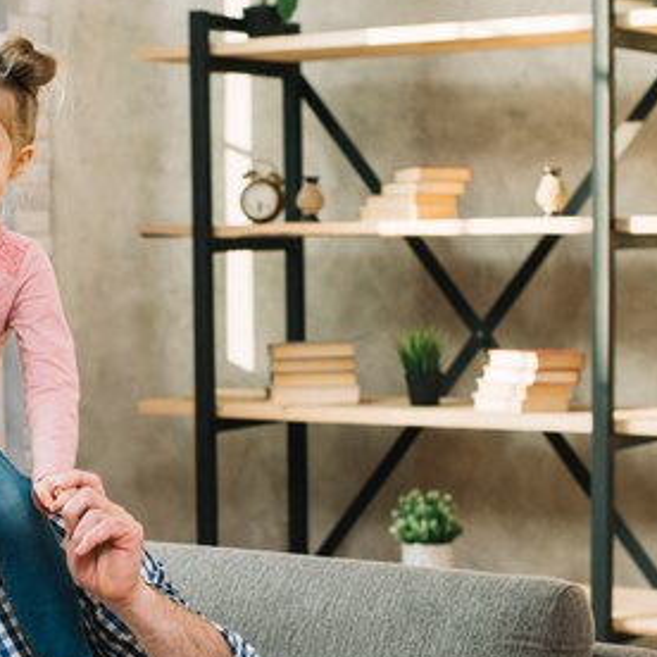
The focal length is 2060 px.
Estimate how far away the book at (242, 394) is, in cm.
509.8
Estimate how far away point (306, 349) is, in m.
4.938
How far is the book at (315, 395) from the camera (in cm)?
493.8
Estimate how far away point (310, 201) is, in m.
4.949
